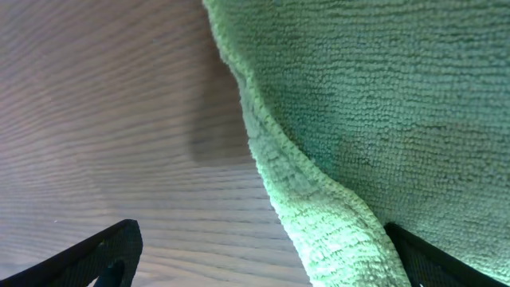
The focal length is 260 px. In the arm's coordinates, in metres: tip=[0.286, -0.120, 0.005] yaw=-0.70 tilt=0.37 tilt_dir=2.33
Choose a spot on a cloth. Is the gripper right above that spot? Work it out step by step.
Cloth: pixel (372, 78)
Where the gripper would land: (271, 205)
Error right in the image: about 0.031 m
Error up in the image: about 0.056 m
Image right, in the arm's axes = (cos(yaw), sin(yaw)) = (cos(-0.70), sin(-0.70)) = (0.765, -0.644)
Image up, in the arm's axes = (-sin(yaw), cos(yaw)) = (0.644, 0.765)
Move = error right * image right + error up * image up = 0.031 * (0.765, -0.644) + 0.056 * (0.644, 0.765) = (0.060, 0.023) m
Target = tip + move = (0.286, -0.120) + (0.060, 0.023) = (0.346, -0.097) m
Length of the move = sqrt(0.060^2 + 0.023^2) = 0.064 m
Lined up (within 0.02 m)? 0.064 >= 0.02, so no
